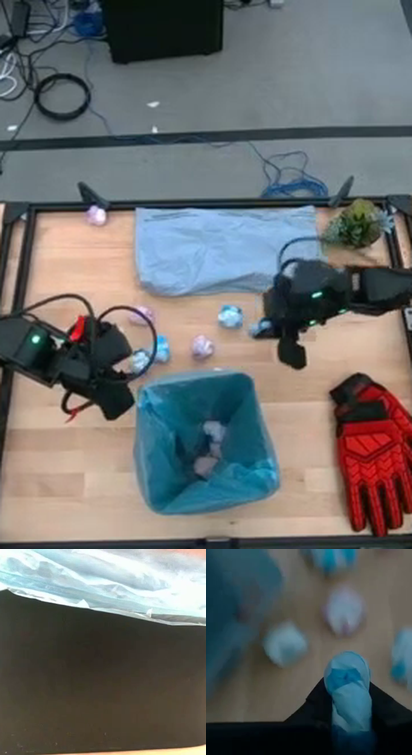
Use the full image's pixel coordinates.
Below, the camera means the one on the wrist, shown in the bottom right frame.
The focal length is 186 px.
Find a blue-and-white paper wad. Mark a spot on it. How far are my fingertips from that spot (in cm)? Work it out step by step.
Where the fingertips would meet: at (343, 684), depth ≈ 10.9 cm
Blue-and-white paper wad: at (347, 691), depth ≈ 7.0 cm
Forward = object depth - fingertip depth = 7.0 - 10.9 = -3.9 cm
Right of the fingertips ≈ -0.2 cm
Down from the fingertips ≈ -0.4 cm
Straight-line distance = √(forward² + right² + down²) = √((-3.9)² + (-0.2)² + (-0.4)²) = 3.9 cm
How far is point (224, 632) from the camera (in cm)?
17.6
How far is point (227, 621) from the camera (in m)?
0.17
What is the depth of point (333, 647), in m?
0.25
